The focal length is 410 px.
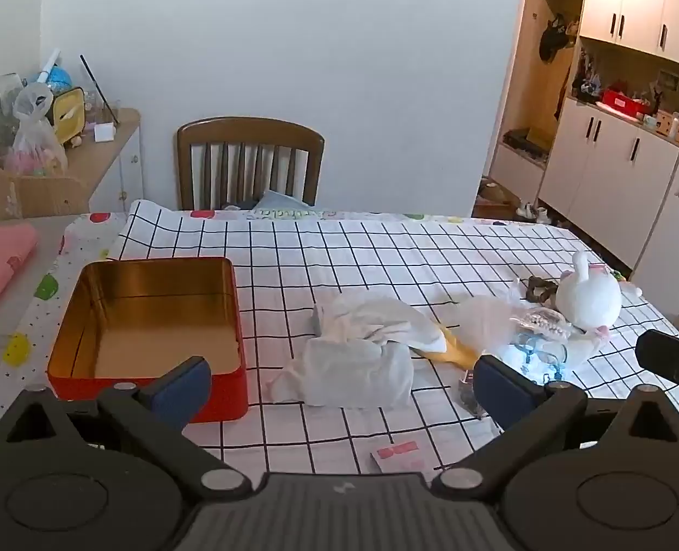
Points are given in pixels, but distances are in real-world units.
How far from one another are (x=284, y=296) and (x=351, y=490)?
0.47m

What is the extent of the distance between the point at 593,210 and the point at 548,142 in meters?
0.75

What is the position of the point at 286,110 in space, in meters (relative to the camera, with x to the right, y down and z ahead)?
(-0.173, -0.532, 1.234)

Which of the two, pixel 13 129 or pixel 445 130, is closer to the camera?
pixel 13 129

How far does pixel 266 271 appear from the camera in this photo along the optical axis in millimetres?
559

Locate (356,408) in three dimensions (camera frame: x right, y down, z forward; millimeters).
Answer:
(16, 130, 385)

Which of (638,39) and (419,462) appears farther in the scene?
(638,39)

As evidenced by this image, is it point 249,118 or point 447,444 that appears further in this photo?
point 249,118

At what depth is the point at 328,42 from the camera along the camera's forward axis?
3.734ft

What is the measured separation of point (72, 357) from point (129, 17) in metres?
1.08

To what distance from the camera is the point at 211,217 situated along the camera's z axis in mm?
668

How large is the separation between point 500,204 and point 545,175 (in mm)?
427

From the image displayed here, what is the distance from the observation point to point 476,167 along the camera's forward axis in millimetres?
1547

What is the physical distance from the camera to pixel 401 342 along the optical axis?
1.386 ft

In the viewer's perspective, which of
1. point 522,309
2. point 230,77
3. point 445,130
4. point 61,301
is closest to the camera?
point 61,301

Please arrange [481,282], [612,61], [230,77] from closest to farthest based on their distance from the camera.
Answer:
[481,282] → [230,77] → [612,61]

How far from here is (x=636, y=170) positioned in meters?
1.87

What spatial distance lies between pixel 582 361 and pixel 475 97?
1217 millimetres

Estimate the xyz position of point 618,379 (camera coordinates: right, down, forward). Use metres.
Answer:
(0.373, 0.144, 0.442)

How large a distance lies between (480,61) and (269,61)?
76.3 cm

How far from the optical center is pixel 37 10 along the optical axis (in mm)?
767

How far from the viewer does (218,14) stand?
1.00 m

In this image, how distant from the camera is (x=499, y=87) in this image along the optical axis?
4.466ft
